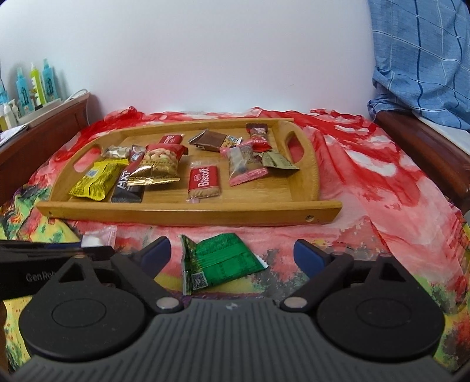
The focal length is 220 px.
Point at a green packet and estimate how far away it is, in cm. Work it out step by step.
Position in the image: (221, 259)
Edge pixels: (181, 265), (265, 262)
Span in pixels = sqrt((265 - 181)**2 + (265 - 262)**2) = 84 px
Physical span ~ 7.0 cm
Distance from the camera = focal length * physical span / span in pixels = 220 * 7.0 / 84 = 18.3 cm
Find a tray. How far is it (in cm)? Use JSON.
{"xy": [299, 186], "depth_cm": 23.1}
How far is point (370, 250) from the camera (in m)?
0.170
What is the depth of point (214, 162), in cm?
29.6
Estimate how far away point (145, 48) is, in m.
0.551
